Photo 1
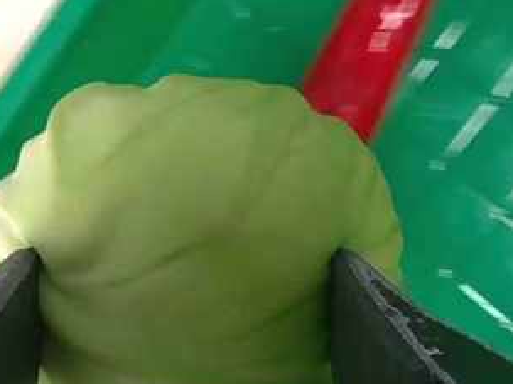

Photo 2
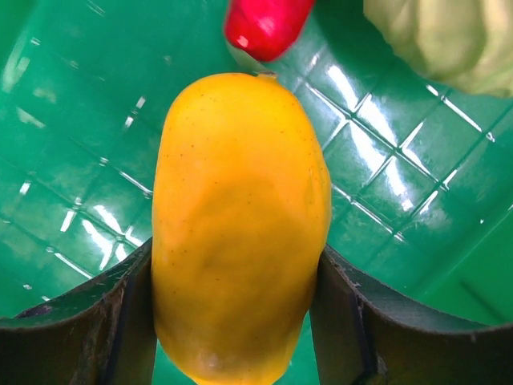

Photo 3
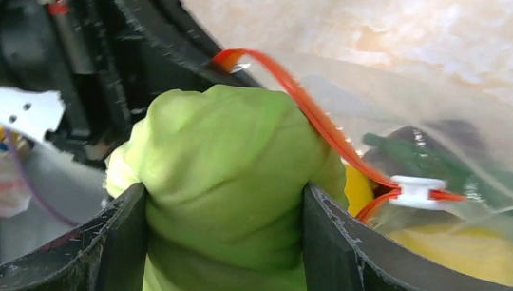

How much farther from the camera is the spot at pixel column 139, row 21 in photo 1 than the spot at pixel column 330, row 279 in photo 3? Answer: 15.2 cm
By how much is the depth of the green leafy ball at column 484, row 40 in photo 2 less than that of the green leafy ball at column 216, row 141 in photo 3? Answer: 5.0 cm
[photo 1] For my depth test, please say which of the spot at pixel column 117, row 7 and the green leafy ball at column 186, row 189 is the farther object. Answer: the spot at pixel column 117, row 7
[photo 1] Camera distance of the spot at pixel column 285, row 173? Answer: about 13.8 cm
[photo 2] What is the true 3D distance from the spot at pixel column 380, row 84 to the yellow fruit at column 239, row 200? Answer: about 8.9 cm
